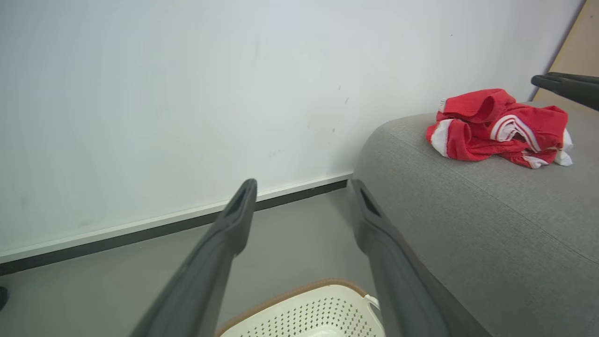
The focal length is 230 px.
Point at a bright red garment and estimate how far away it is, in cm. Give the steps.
Position in the image: (487, 125)
Edge pixels: (498, 154), (505, 92)
Span in pixels = sqrt((505 - 498)^2 + (154 - 92)^2) = 62 px
Actual span ≈ 11.8 cm
Depth = focal length * actual span / span in pixels = 230 * 11.8 / 62 = 43.8 cm
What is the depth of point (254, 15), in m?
0.450
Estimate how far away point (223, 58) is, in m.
0.470
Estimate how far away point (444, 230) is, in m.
0.454
